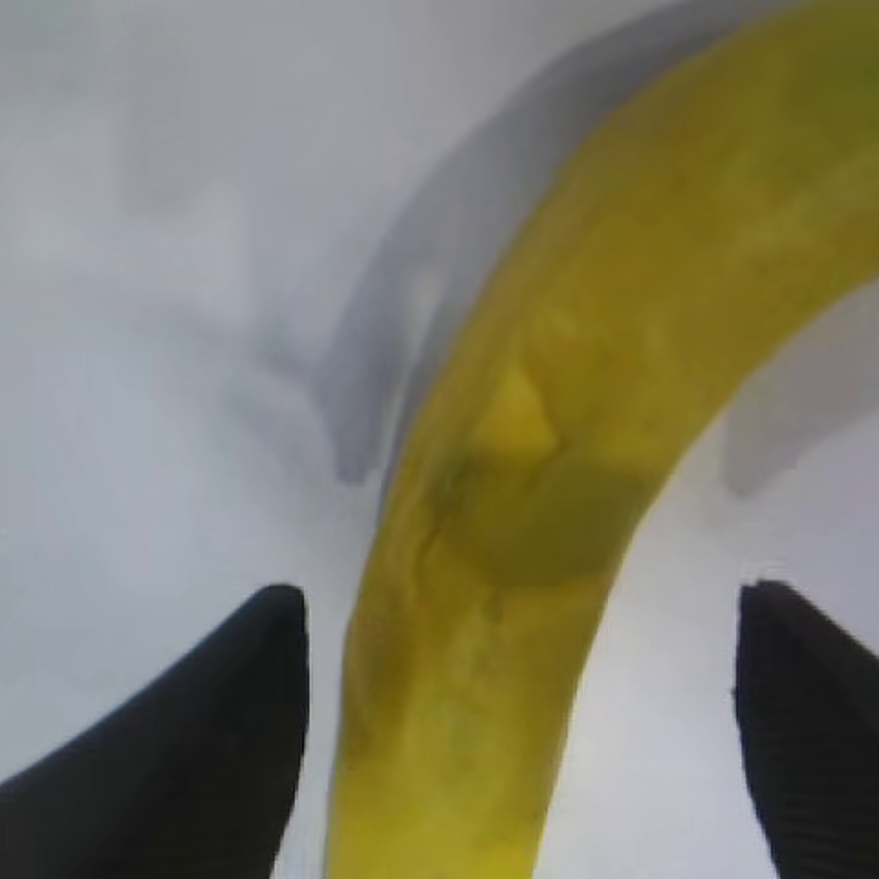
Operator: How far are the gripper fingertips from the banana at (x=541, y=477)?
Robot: 2.7 centimeters.
